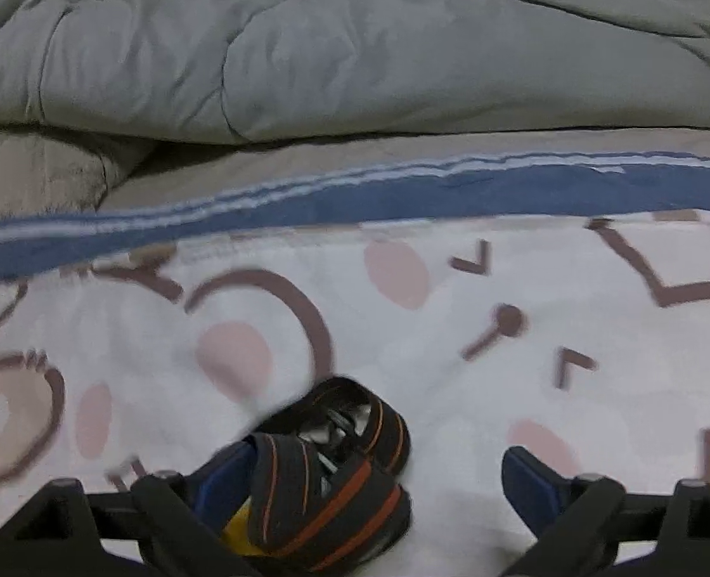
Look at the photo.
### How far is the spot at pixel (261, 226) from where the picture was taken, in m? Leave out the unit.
0.307

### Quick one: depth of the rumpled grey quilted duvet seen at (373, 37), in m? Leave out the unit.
0.387

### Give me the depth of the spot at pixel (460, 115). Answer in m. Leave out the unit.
0.399

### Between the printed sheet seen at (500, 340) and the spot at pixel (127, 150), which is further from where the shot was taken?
spot at pixel (127, 150)

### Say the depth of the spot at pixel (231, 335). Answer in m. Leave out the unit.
0.258

